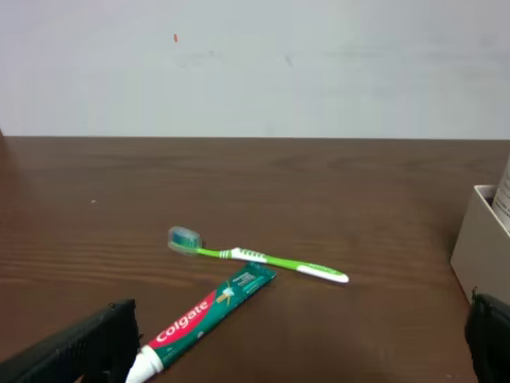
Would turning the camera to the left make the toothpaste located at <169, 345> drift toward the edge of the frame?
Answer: no
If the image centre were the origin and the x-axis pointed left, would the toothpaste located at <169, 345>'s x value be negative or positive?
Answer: positive
